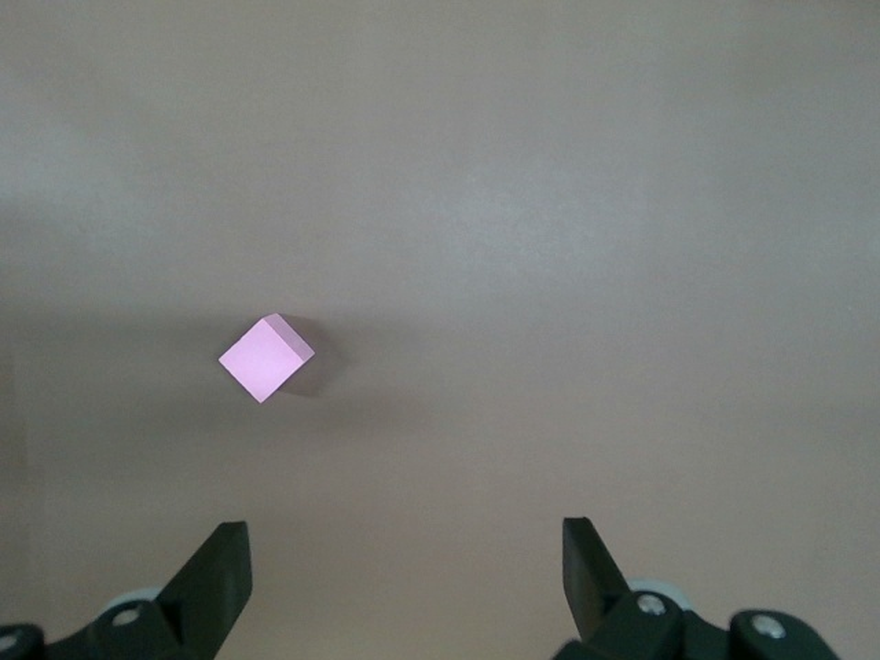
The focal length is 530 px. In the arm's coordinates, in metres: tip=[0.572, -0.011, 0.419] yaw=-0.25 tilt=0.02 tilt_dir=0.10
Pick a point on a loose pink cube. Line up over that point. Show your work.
Loose pink cube: at (268, 358)
Spot straight below the gripper: (423, 344)
Offset right in the image ≈ -0.150 m
Offset up in the image ≈ -0.002 m
Image right, in the arm's axes = (cos(yaw), sin(yaw)) = (cos(-0.25), sin(-0.25)) = (0.969, -0.247)
Image up, in the arm's axes = (-sin(yaw), cos(yaw)) = (0.247, 0.969)
Move = offset right × image right + offset up × image up = -0.150 × (0.969, -0.247) + (-0.002) × (0.247, 0.969) = (-0.146, 0.035) m
Goal = tip + move = (0.572, -0.011) + (-0.146, 0.035) = (0.426, 0.024) m
Distance to move = √((-0.146)² + 0.035²) = 0.150 m
Lined up before the move (within 0.02 m)? 0.150 ≥ 0.02, so no
